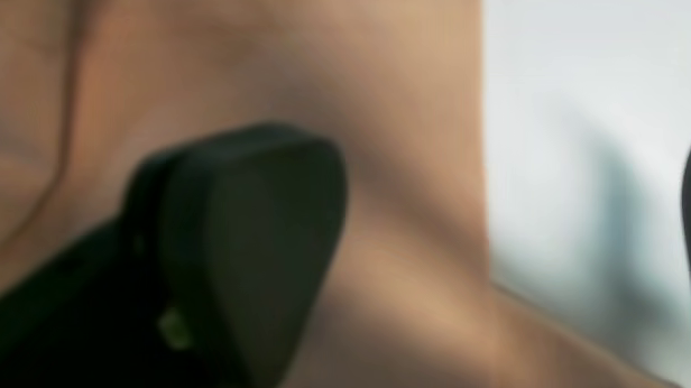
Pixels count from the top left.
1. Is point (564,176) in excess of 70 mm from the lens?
Yes.
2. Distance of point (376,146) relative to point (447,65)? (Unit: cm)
Close to 2.7 cm.
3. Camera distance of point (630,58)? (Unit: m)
It's 0.141 m away.
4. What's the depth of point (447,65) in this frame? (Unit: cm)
Looks like 15.3 cm.
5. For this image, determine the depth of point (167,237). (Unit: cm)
Estimated at 7.6 cm.
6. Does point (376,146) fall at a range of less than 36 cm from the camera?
Yes.
